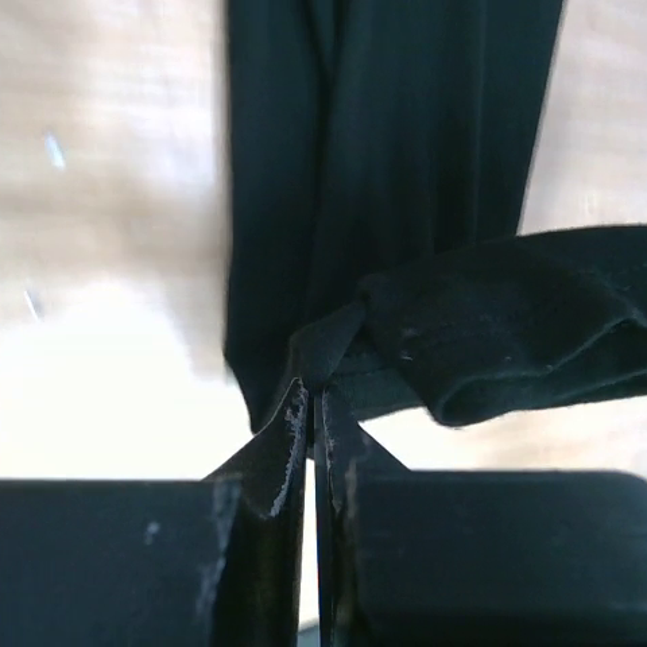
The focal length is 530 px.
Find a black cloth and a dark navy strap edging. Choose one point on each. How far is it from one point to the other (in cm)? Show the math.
Black cloth: at (383, 115), depth: about 22.5 cm
Dark navy strap edging: at (488, 330), depth: about 15.4 cm
Difference in the image plane: about 9.4 cm
Depth difference = 22.5 - 15.4 = 7.1 cm
Straight-line distance = sqrt(difference in the image plane^2 + depth difference^2) = sqrt(9.4^2 + 7.1^2) = 11.8 cm
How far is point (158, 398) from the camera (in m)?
0.226
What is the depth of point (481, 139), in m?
0.253
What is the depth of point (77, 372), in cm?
20.7
